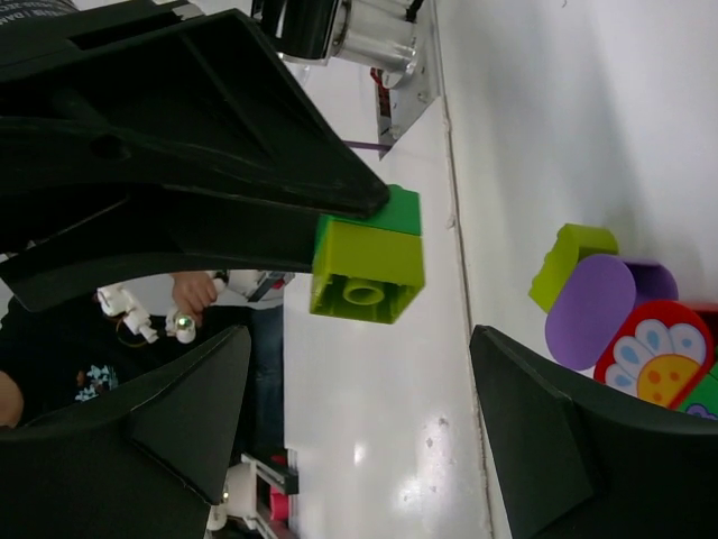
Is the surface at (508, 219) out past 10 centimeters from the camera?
Yes
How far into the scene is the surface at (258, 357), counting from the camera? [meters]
1.083 meters
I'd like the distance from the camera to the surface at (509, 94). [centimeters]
32.4 centimeters
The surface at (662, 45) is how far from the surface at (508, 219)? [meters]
0.133 meters
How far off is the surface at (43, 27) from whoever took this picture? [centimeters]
12.4 centimeters
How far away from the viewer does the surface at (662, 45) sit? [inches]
8.7 inches
